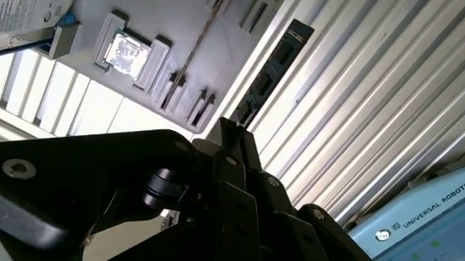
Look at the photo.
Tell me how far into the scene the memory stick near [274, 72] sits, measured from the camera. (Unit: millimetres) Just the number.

147

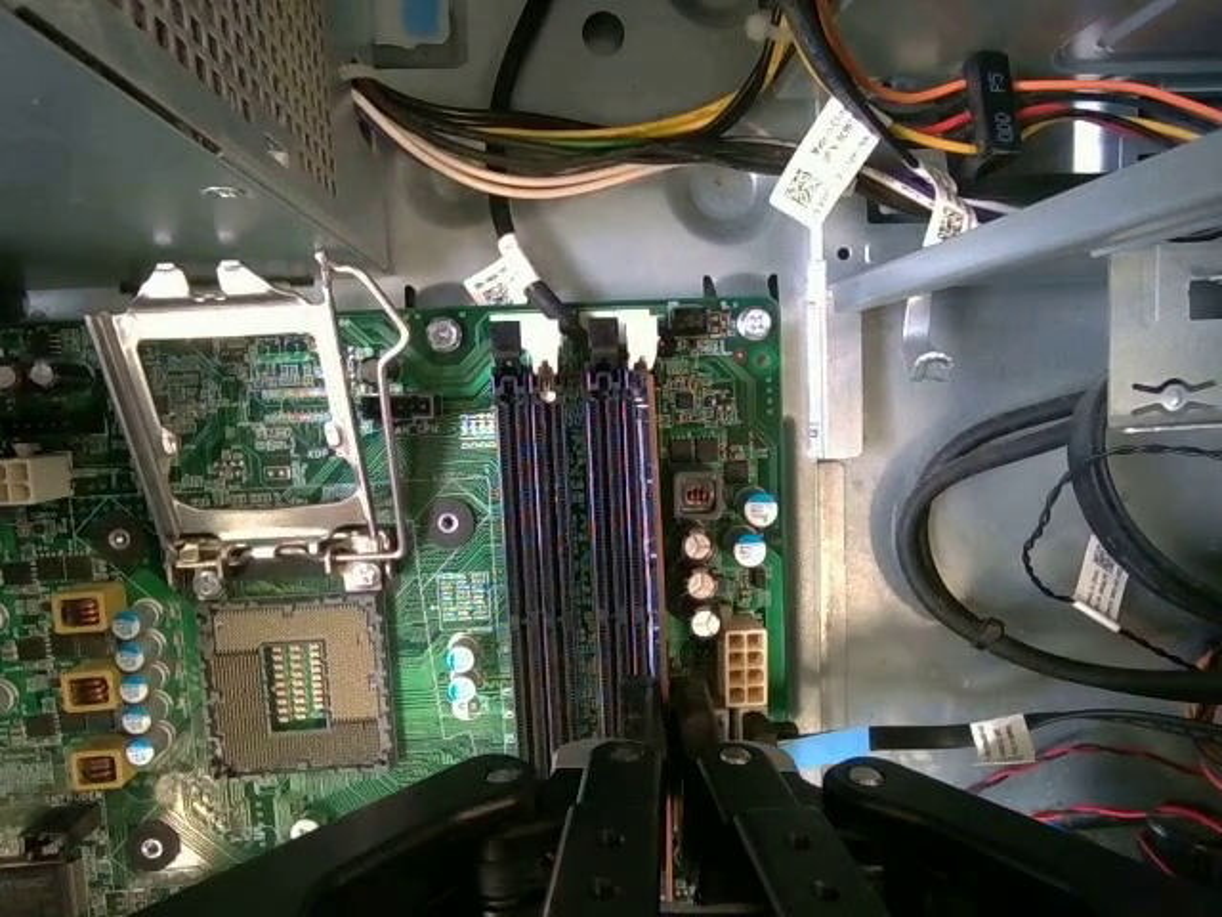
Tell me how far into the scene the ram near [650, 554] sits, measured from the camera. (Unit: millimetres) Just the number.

168

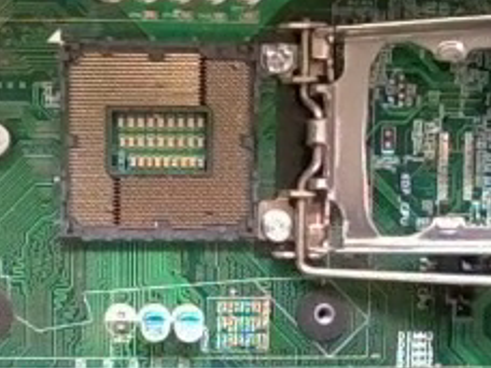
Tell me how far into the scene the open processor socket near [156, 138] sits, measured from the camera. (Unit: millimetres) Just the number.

185

